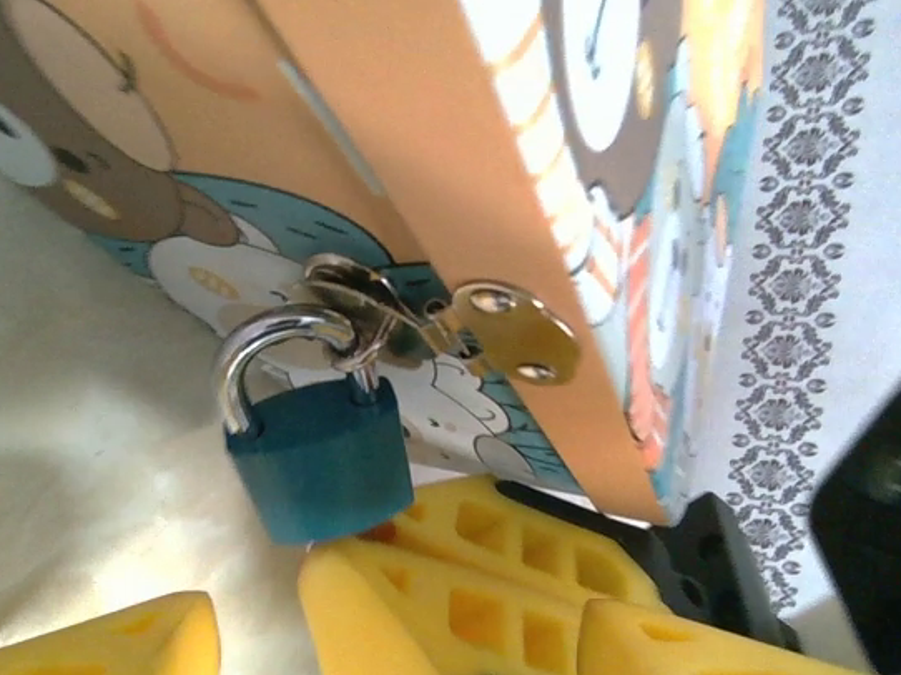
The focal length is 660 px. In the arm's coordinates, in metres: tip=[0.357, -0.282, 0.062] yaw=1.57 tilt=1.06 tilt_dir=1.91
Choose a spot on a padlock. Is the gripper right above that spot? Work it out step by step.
Padlock: at (318, 461)
Spot straight below the gripper: (176, 560)
Gap right in the picture ≈ -0.005 m, after correcting for the viewing angle (in raw pixels, the point is right of the landing spot)
Gap up in the picture ≈ 0.025 m
Picture right, in the arm's axes = (cos(yaw), sin(yaw)) = (cos(1.57), sin(1.57)) = (0.001, 1.000)
Picture up, in the arm's axes = (-sin(yaw), cos(yaw)) = (-1.000, 0.001)
Move = gap right × picture right + gap up × picture up = -0.005 × (0.001, 1.000) + 0.025 × (-1.000, 0.001) = (-0.025, -0.005) m
Target = tip + move = (0.357, -0.282) + (-0.025, -0.005) = (0.332, -0.287) m
Length of the move = √((-0.025)² + (-0.005)²) = 0.025 m
Lined up (within 0.02 m)? 0.025 ≥ 0.02, so no
